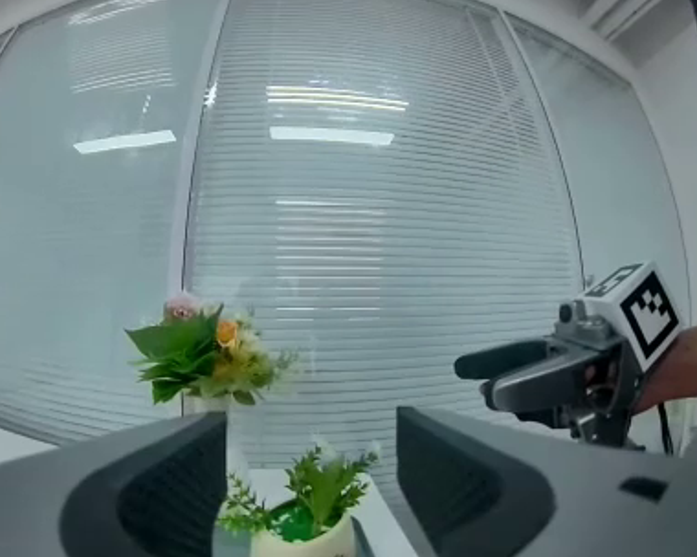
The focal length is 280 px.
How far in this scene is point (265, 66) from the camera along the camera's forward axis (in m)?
0.625

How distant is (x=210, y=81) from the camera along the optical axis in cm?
57.8

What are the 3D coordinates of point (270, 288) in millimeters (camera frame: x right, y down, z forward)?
(-161, 21, 555)

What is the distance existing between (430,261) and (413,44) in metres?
0.731

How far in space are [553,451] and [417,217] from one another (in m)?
0.634

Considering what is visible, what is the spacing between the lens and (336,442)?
54.0 centimetres

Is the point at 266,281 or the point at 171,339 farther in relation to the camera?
the point at 266,281

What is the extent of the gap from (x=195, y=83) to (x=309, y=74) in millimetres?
306

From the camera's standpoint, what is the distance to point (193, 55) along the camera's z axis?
1.896 feet

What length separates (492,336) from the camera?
64.5cm

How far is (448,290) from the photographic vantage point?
0.636 meters

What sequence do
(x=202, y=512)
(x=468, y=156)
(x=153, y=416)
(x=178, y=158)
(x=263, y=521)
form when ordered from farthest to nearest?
(x=468, y=156) > (x=178, y=158) > (x=153, y=416) > (x=263, y=521) > (x=202, y=512)

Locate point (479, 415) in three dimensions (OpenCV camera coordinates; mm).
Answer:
(325, 330, 612)

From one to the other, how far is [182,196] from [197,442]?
23.57 inches

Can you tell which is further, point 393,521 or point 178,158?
point 178,158

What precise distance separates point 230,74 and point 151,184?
374 millimetres

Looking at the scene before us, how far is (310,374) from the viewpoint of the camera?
1.808ft

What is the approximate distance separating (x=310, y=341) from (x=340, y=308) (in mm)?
93

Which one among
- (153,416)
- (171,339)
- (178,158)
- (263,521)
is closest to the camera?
(263,521)

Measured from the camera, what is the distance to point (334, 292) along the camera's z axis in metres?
0.583

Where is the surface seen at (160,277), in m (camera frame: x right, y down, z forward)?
(-0.389, -0.002, 0.497)

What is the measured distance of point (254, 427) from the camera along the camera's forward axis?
1.681 feet

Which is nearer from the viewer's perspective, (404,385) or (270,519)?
(270,519)
